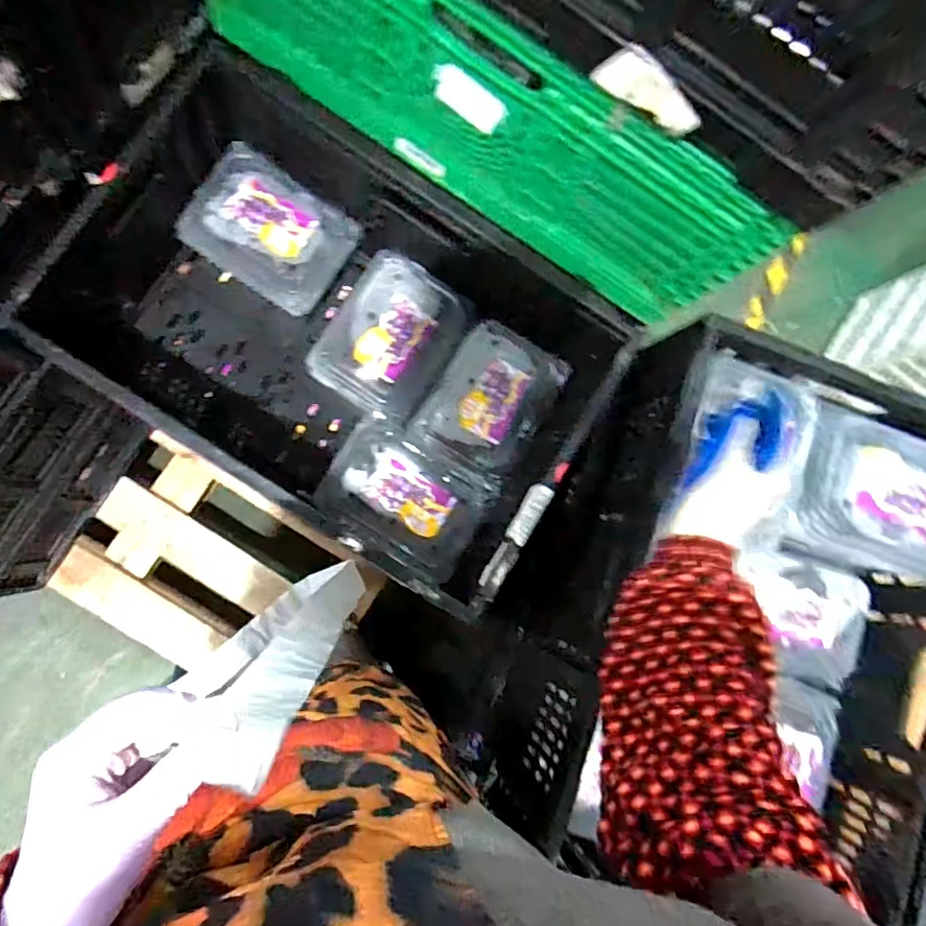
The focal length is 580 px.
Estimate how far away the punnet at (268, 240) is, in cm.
77.5
